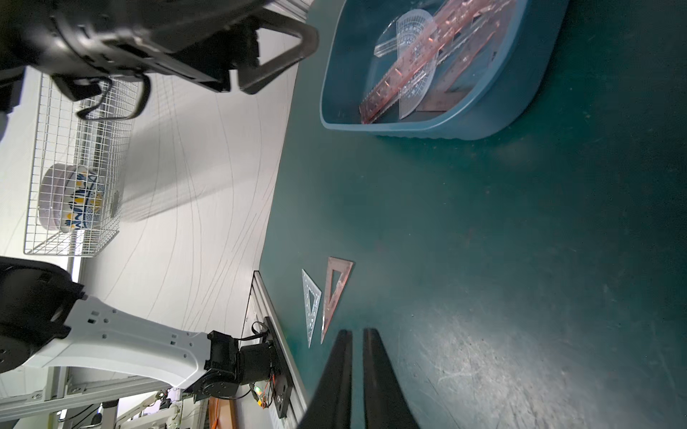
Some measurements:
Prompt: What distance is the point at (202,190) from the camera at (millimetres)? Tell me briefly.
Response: The distance between the lens and the point at (202,190) is 633 millimetres.

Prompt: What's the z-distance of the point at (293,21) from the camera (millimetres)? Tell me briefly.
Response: Relative to the camera, the point at (293,21) sits at a depth of 185 millimetres.

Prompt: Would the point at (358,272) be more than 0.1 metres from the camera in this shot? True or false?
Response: True.

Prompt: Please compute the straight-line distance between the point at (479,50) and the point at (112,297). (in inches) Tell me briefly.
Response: The estimated distance from the point at (112,297) to the point at (479,50) is 35.1 inches.

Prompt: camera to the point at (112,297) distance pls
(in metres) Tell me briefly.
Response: Seen from the camera, the point at (112,297) lies at a depth of 0.614 metres.

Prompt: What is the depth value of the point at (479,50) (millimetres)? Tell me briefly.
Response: The camera sees the point at (479,50) at a depth of 208 millimetres.

